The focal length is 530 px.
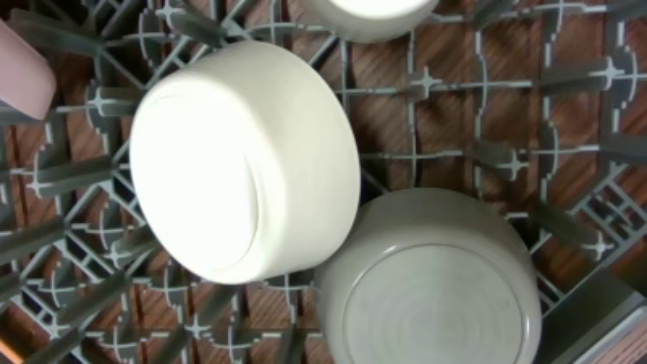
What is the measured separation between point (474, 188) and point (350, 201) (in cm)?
10.8

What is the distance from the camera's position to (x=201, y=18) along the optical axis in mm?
280

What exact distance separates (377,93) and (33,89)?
0.182 metres

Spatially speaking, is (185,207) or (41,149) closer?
(185,207)

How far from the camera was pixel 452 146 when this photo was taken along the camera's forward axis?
318 mm

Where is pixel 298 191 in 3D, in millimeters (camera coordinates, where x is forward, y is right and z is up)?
(219, -11, -4)

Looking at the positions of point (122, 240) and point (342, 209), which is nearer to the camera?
point (342, 209)

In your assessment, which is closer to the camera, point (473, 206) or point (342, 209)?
point (342, 209)

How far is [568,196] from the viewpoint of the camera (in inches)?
12.32

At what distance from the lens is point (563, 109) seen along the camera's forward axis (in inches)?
12.33

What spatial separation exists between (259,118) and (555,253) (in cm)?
20.7

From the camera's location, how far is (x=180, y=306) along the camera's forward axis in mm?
332

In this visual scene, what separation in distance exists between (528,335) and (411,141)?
0.128m

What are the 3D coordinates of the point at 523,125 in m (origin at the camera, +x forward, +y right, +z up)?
(0.314, 0.116, 0.032)

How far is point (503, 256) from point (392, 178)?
9.8cm

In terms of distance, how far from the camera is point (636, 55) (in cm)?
30.4

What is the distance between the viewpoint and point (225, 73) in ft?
0.720

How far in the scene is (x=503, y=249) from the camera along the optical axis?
9.49 inches

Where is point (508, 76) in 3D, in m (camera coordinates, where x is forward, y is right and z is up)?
(0.311, 0.106, 0.060)

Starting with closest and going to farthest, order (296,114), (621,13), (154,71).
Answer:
(296,114) < (621,13) < (154,71)

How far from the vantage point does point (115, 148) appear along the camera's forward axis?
32.3cm

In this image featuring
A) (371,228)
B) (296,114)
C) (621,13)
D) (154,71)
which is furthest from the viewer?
(154,71)

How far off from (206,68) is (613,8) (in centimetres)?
21.9
